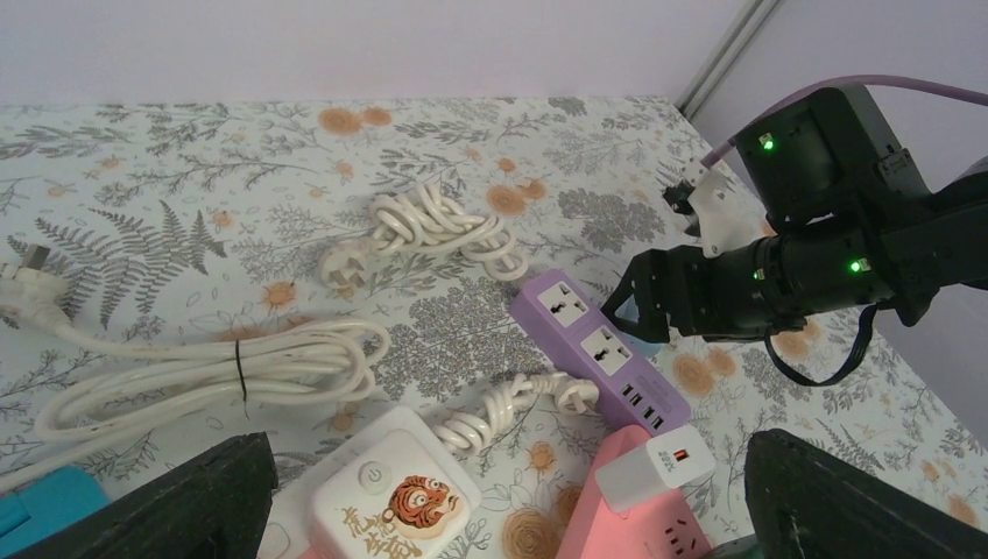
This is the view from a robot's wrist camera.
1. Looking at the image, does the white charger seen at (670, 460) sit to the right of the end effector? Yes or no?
Yes
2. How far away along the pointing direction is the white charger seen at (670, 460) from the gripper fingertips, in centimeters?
14.4 cm along the approach axis.
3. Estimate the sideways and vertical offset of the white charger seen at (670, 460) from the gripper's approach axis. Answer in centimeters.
Move 9.5 cm right and 14.2 cm down.
